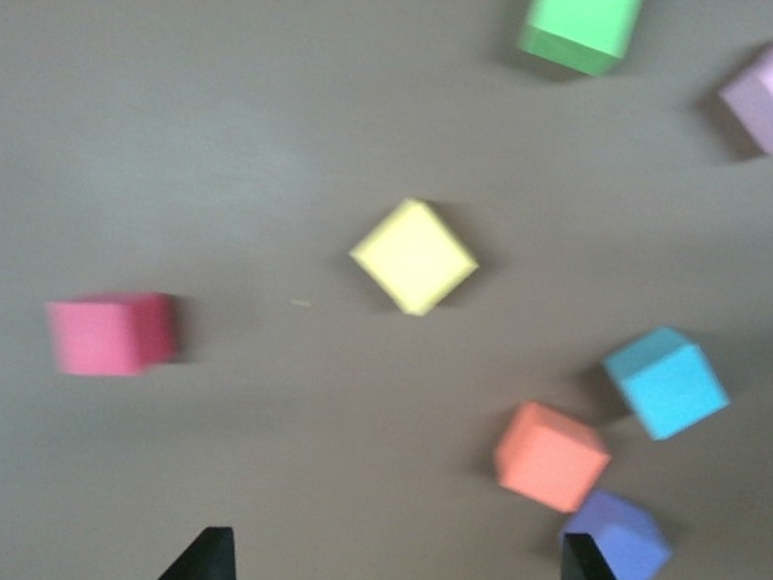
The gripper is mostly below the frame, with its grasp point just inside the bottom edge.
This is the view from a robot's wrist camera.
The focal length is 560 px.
Q: Please identify which of the orange block at (549, 455) and the purple block at (618, 539) is closest to the gripper fingertips.
A: the orange block
